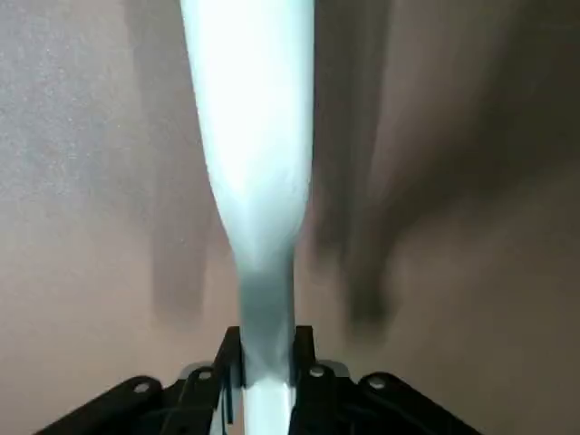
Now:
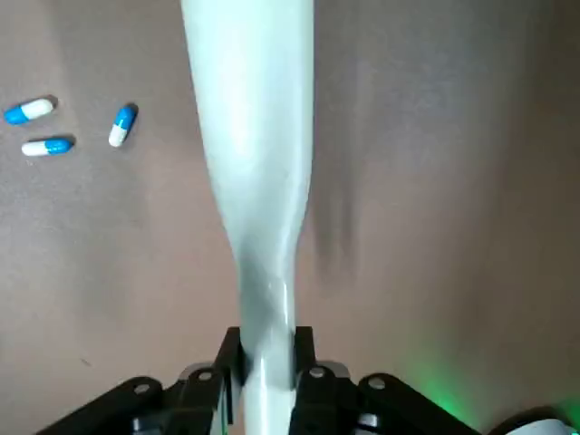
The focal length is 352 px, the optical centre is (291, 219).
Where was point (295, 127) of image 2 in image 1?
moved
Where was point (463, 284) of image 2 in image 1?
[344, 297]
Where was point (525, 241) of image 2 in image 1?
[440, 261]
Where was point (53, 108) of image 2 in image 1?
out of view
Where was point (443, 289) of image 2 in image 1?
[314, 296]
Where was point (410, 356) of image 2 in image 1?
hidden
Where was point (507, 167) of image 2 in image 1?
[414, 131]
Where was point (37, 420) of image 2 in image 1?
out of view
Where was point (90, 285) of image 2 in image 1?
out of view
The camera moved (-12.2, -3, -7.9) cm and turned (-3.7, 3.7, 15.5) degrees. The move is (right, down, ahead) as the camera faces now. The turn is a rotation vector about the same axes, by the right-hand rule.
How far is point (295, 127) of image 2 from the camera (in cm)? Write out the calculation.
Match in image 1: it moved, so can't triangulate
Estimated depth: about 11.7 cm
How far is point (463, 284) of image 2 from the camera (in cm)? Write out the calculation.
Match in image 1: (344, 297)
Lens distortion: small
Without the rotation = (344, 297) rotated by (3.7, -3.7, -15.5) degrees = (336, 260)
Disparity in x = 336 - 463 = -127 px
Pixels from centre = 336 - 291 = 45 px
Depth = (focal length * move right - pixels from centre * move ahead) / disparity = (352 * (-12.2) - 45 * (-7.9)) / (-127) = (-4294.4 - (-355.5)) / (-127) = -3938.9 / (-127) = 31.0 cm
